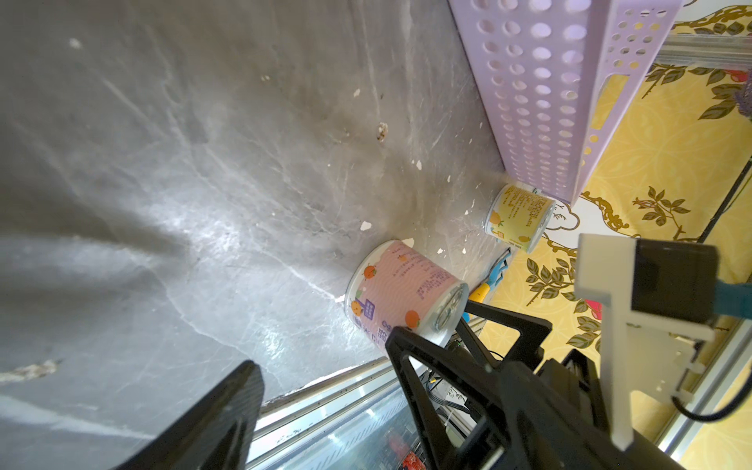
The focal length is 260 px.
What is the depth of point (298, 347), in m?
0.18
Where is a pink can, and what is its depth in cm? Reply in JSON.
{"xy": [403, 291], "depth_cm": 17.3}
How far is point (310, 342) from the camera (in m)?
0.19
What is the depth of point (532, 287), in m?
0.71
